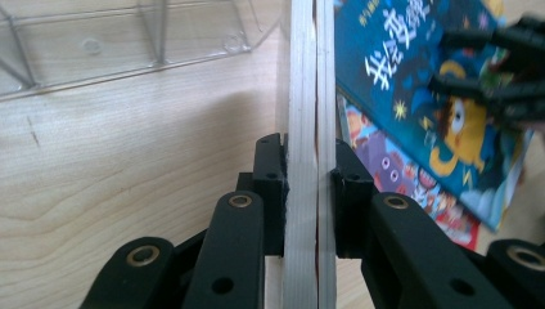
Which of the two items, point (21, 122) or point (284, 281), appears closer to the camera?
point (284, 281)

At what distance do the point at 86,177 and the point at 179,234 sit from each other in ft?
0.246

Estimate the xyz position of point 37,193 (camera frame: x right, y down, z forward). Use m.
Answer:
(-0.150, 0.026, 0.177)

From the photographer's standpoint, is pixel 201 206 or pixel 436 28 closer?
pixel 201 206

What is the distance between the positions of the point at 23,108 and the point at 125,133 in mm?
60

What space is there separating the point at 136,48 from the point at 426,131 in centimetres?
26.8

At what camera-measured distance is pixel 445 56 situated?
0.293m

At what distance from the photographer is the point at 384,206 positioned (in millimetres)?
71

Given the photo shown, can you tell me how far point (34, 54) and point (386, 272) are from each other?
0.235 m

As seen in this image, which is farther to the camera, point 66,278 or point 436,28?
point 436,28

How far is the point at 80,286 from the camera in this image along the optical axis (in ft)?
0.600

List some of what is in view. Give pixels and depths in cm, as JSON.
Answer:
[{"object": "rack", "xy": [127, 39], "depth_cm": 20.2}]

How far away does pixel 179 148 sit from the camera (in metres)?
0.212

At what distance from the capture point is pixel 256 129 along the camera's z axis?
237 mm

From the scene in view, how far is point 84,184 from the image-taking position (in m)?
0.187

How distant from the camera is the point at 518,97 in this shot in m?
0.239

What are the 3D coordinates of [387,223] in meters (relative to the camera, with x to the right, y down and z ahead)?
(0.027, 0.016, 0.064)

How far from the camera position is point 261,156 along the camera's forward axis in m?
0.093
